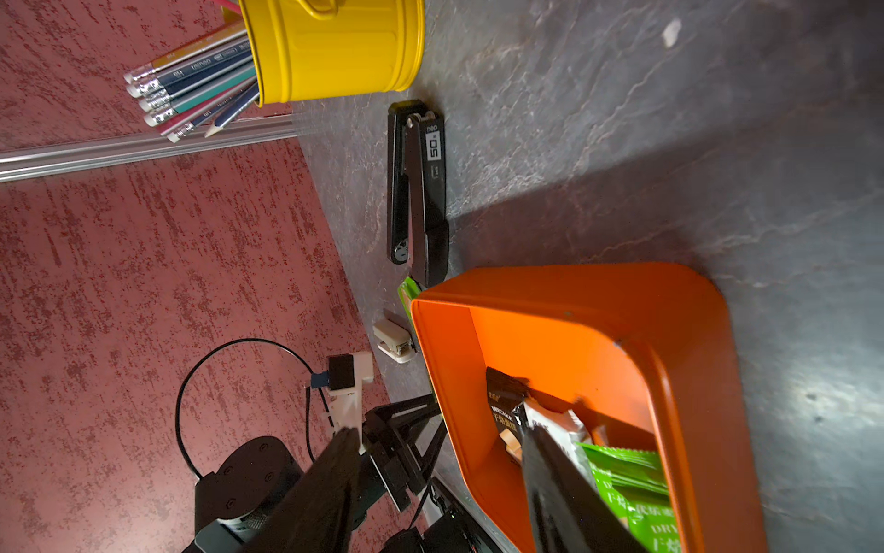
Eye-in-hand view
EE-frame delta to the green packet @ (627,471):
Right: 10.6cm / down: 8.3cm / forward: 4.7cm
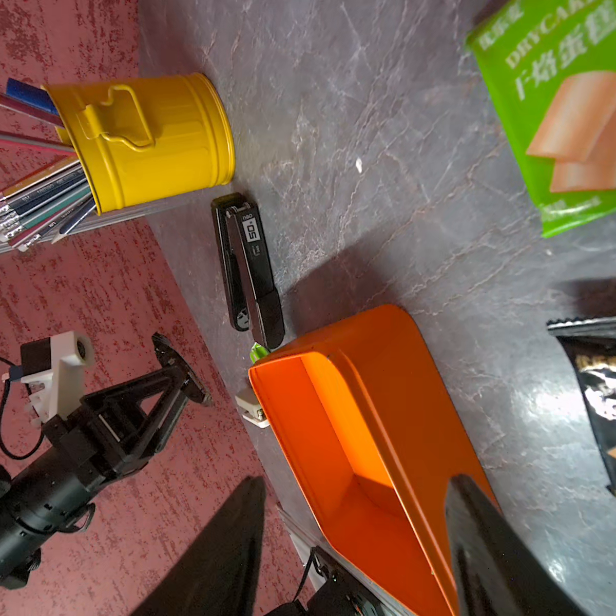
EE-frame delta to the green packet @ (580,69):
Right: 6.5cm / up: 9.9cm / forward: 5.4cm
